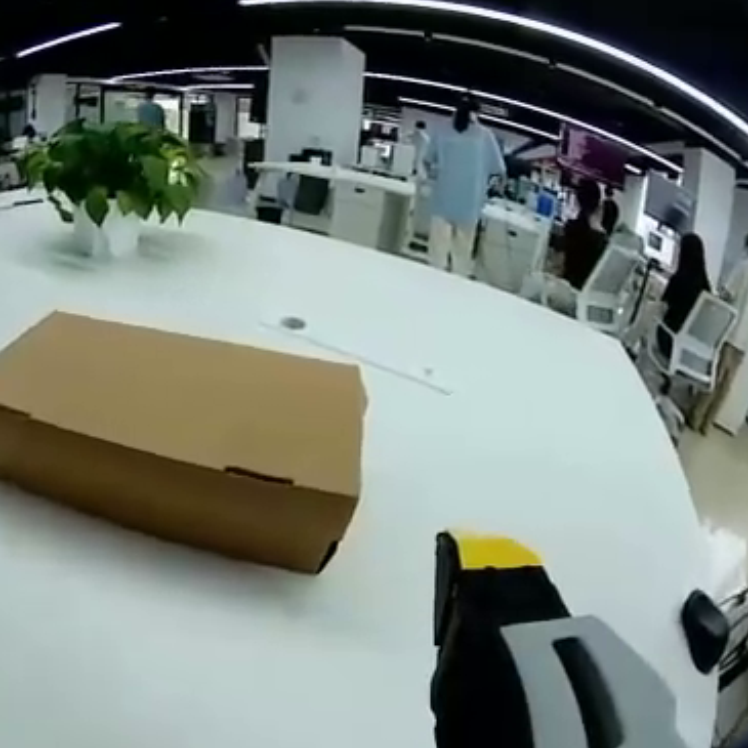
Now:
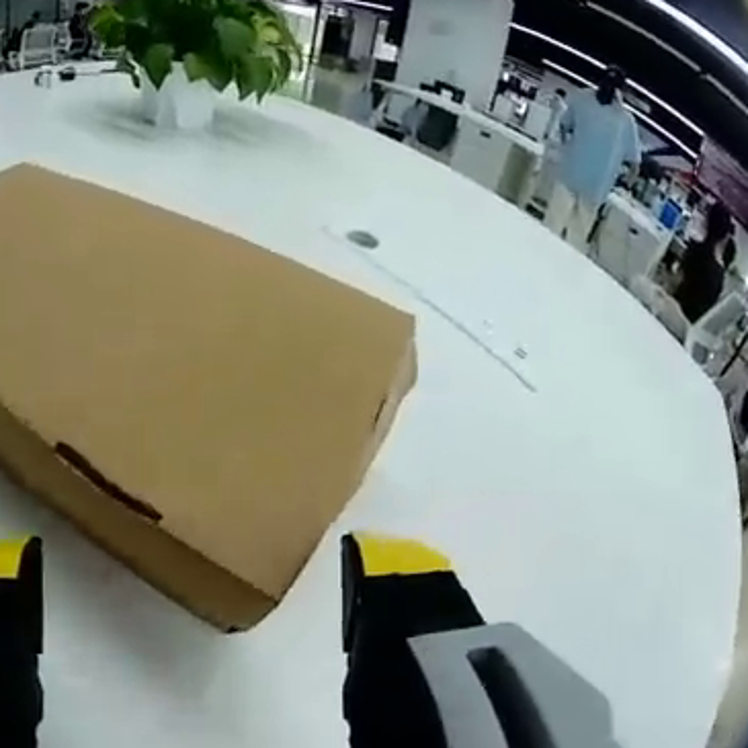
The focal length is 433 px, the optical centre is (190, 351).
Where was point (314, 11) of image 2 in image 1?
[177, 102]
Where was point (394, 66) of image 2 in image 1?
[261, 143]
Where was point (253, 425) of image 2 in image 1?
[308, 436]
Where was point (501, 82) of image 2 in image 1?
[363, 132]
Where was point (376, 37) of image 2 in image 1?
[238, 117]
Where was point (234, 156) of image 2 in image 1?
[171, 276]
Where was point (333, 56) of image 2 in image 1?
[200, 144]
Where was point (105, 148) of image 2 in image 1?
[64, 284]
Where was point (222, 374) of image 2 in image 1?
[280, 418]
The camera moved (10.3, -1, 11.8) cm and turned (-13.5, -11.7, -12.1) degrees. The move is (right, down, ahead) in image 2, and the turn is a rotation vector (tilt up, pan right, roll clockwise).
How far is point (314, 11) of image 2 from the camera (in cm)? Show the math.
Same point in image 1: (177, 102)
Lens distortion: too large to triangulate
Estimated depth ~ 457.6 cm
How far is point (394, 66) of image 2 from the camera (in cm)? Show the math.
Same point in image 1: (261, 143)
Lens distortion: too large to triangulate
Estimated depth ~ 420.7 cm
